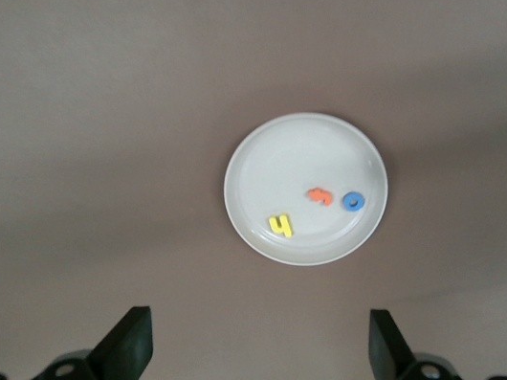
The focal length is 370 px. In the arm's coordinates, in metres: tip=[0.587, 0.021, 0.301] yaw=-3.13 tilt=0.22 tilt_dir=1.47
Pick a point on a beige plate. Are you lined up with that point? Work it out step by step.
Beige plate: at (268, 158)
Where the gripper would land: (282, 149)
Gap right in the picture ≈ -0.017 m
Gap up in the picture ≈ -0.011 m
Picture right, in the arm's axes = (cos(yaw), sin(yaw)) = (cos(-3.13), sin(-3.13)) = (-1.000, -0.012)
Picture up, in the arm's axes = (-sin(yaw), cos(yaw)) = (0.012, -1.000)
Move = gap right × picture right + gap up × picture up = -0.017 × (-1.000, -0.012) + (-0.011) × (0.012, -1.000) = (0.017, 0.011) m
Goal = tip + move = (0.587, 0.021) + (0.017, 0.011) = (0.604, 0.032) m
Length of the move = √(0.017² + 0.011²) = 0.02025 m
Lined up (within 0.02 m)? 0.02025 ≥ 0.02, so no
